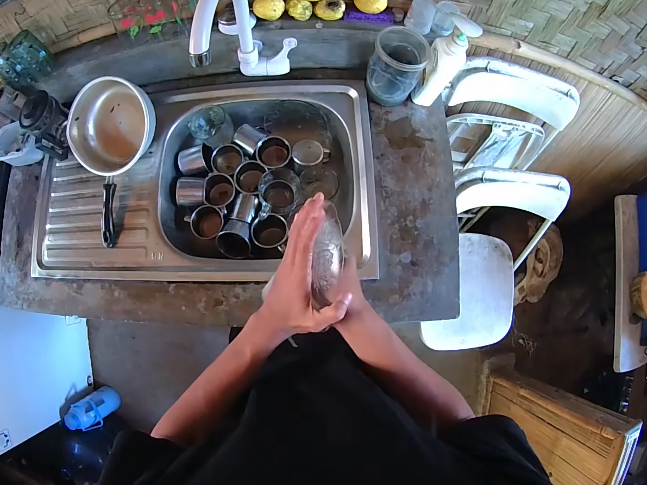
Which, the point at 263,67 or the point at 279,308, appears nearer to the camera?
the point at 279,308

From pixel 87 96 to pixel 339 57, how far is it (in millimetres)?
508

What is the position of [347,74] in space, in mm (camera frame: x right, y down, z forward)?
(53, -341, 620)

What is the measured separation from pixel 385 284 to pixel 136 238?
0.471 metres

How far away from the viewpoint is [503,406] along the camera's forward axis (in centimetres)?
112.6

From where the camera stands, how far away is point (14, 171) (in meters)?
0.550

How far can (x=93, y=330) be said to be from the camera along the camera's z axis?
4.202 feet

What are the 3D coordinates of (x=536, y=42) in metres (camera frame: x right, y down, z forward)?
(0.497, -0.453, 0.545)

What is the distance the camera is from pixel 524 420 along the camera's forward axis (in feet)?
3.034

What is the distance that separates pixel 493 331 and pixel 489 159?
559 mm

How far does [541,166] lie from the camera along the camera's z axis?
3.326 ft

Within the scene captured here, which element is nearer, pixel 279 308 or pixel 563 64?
pixel 279 308

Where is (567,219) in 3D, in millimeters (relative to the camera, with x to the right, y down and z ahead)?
(1107, -105, 1213)

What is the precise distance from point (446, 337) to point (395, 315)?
527mm

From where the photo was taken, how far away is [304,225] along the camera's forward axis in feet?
1.297

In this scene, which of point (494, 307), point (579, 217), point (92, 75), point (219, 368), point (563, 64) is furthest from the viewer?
point (579, 217)

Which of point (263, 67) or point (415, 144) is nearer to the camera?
point (263, 67)

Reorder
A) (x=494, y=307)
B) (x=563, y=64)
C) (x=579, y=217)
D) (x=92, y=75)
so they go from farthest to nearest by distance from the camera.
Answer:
(x=579, y=217), (x=494, y=307), (x=563, y=64), (x=92, y=75)

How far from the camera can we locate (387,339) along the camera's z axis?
39.6 cm

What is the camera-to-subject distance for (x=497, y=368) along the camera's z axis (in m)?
1.259

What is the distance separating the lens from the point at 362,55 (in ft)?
1.919

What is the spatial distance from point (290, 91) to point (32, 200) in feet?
2.102

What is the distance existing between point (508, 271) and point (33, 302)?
1.379 m
